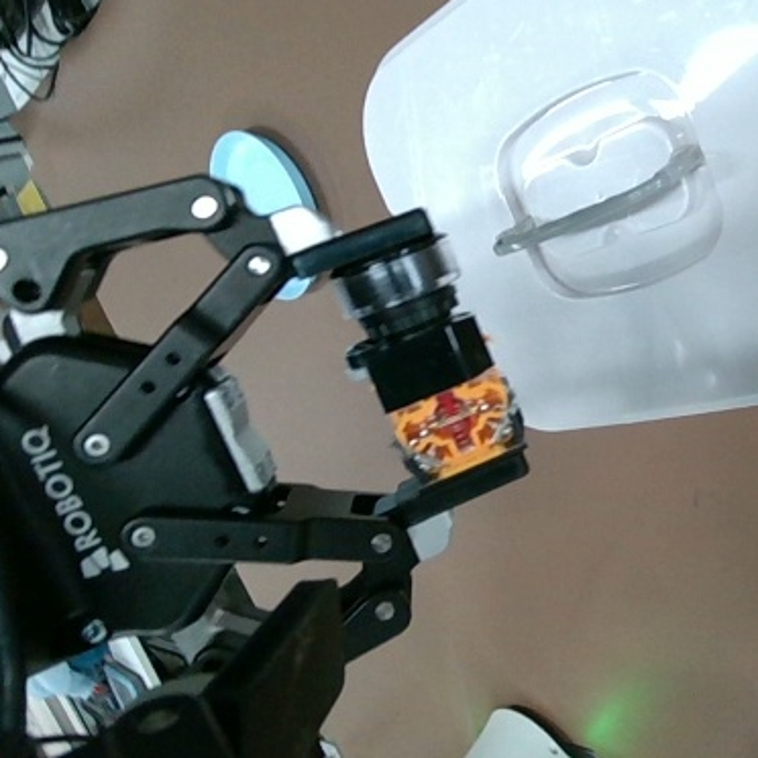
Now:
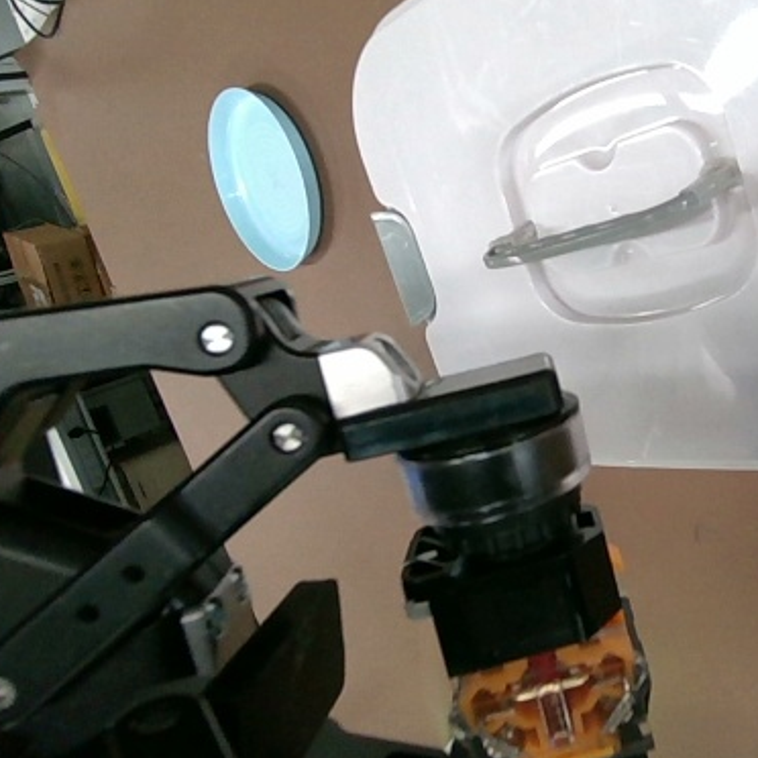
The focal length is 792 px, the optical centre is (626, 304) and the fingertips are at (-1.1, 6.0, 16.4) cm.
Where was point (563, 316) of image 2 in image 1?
[562, 295]
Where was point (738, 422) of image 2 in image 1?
[714, 369]
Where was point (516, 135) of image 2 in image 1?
[512, 143]
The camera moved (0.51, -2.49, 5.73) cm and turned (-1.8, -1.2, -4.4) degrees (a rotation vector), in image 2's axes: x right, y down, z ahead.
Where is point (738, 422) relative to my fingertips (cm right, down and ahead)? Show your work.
Same point in image 1: (714, 369)
Lens distortion: small
Without the rotation = (714, 369) rotated by (1.8, 1.2, 4.4) degrees = (726, 351)
Parallax in y = 351 − 422 = -71 px
Pixels from centre = 351 − 304 = 47 px
Depth = (focal length × move down − pixels from centre × move ahead) ÷ parallax = (792 × (-2.49) − 47 × 5.73) ÷ (-71) = (-1972.08 − 269.31) ÷ (-71) = -2241.39 ÷ (-71) = 31.6 cm
Right of the camera = (x − centre x) × depth ÷ focal length = (738 − 626) × 31.6 ÷ 792 = 4.5 cm
Down from the camera = (y − centre y) × depth ÷ focal length = (422 − 304) × 31.6 ÷ 792 = 4.7 cm
From the fingertips = (right, down, depth) − fingertips = (4.5, 4.7, 31.6) − (-1.1, 6.0, 16.4) = (5.6, -1.3, 15.2) cm
Would closing now pinch that exact spot? no
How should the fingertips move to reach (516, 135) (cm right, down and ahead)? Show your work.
Same point in image 1: (512, 143)
Lens distortion: small
Without the rotation = (512, 143) rotated by (1.8, 1.2, 4.4) degrees = (542, 110)
Parallax in x = 542 − 516 = 26 px
Pixels from centre = 542 − 626 = -84 px
Depth = (focal length × move right − pixels from centre × move ahead) ÷ parallax = (792 × 0.51 − (-84) × 5.73) ÷ 26 = (403.92 − (-481.32)) ÷ 26 = 885.24 ÷ 26 = 34.0 cm
Right of the camera = (x − centre x) × depth ÷ focal length = (516 − 626) × 34.0 ÷ 792 = -4.7 cm
Down from the camera = (y − centre y) × depth ÷ focal length = (135 − 304) × 34.0 ÷ 792 = -7.3 cm
From the fingertips = (right, down, depth) − fingertips = (-4.7, -7.3, 34.0) − (-1.1, 6.0, 16.4) = (-3.6, -13.3, 17.6) cm
Would closing now pinch that exact spot? no
